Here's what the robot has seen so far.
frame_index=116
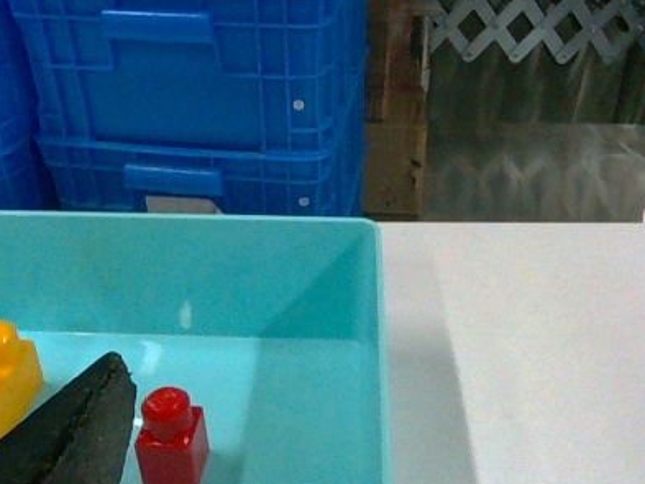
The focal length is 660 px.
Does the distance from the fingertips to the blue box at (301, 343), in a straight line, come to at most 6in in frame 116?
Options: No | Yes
No
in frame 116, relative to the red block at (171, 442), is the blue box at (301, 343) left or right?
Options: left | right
right
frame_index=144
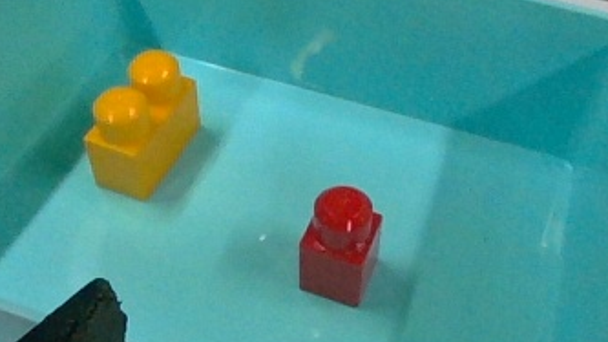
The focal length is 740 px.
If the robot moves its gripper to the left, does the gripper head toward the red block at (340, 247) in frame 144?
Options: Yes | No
Yes
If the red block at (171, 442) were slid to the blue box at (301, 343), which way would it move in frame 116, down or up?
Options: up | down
up
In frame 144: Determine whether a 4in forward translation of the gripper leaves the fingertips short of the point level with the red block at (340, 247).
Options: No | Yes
Yes
